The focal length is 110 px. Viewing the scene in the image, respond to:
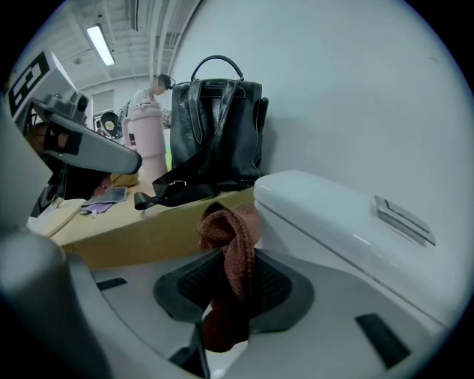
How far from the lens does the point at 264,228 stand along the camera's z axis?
0.154 metres

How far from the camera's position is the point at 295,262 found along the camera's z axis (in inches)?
2.59

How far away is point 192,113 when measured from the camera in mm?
206

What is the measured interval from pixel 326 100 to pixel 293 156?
174 mm

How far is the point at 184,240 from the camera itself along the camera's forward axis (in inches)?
9.61

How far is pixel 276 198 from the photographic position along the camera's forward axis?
123 millimetres

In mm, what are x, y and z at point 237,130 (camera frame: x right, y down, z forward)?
(0, -148, 265)

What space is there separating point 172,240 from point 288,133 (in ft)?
1.374

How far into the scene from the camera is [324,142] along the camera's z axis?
223mm

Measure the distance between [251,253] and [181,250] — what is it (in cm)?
24.9

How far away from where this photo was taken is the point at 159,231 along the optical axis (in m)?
0.197

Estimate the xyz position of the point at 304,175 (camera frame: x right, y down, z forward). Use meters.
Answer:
(0.118, -0.024, 0.181)

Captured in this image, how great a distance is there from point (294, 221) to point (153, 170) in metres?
0.381

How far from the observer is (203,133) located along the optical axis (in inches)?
8.83

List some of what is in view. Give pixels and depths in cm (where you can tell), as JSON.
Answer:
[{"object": "brown cloth", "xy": [230, 244]}, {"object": "black bag", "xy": [218, 132]}, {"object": "flat button plate", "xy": [405, 218]}, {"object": "toilet", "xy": [334, 214], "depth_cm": 8.4}, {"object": "tan table", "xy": [147, 222], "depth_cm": 17.7}, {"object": "pink cup", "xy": [147, 139], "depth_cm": 25.5}]

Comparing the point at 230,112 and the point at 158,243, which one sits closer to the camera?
the point at 158,243

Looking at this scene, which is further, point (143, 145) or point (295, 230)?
point (143, 145)

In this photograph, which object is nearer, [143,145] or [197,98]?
[197,98]
